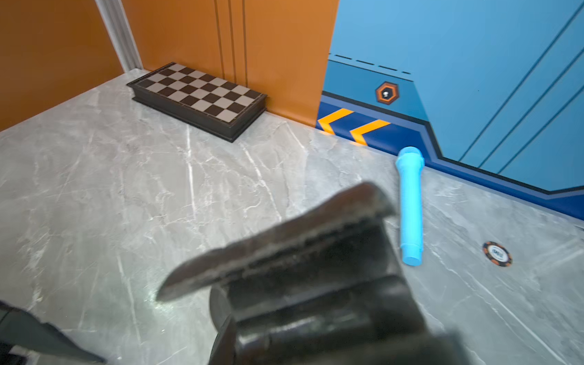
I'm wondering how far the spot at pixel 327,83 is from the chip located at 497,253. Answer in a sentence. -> The distance from the chip located at 497,253 to the spot at pixel 327,83 is 422 mm.
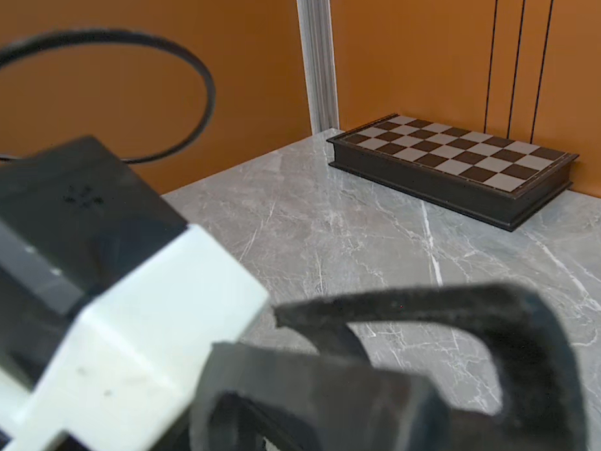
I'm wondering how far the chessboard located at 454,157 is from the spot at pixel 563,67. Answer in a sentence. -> The distance from the spot at pixel 563,67 to the chessboard located at 454,157 is 164 mm.
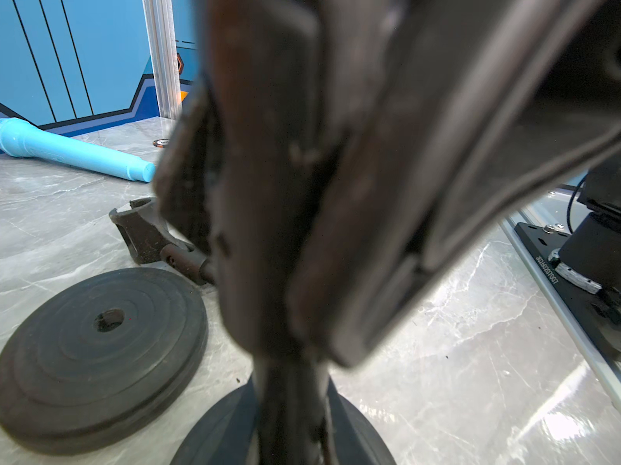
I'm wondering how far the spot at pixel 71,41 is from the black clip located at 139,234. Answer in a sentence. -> The distance from the black clip located at 139,234 to the spot at pixel 71,41 is 483 mm.
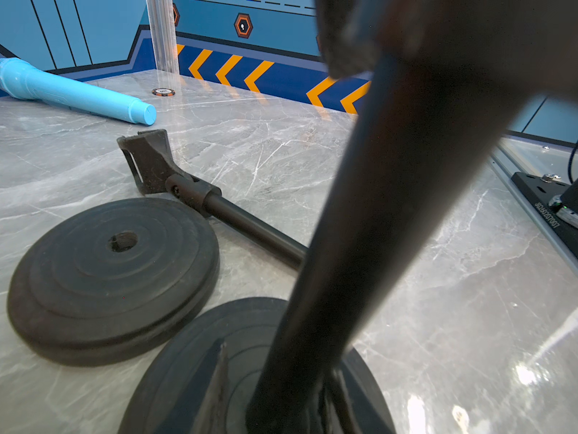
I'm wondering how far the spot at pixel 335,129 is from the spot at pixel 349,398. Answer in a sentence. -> The distance from the spot at pixel 349,398 to the spot at pixel 335,129 is 403 mm.
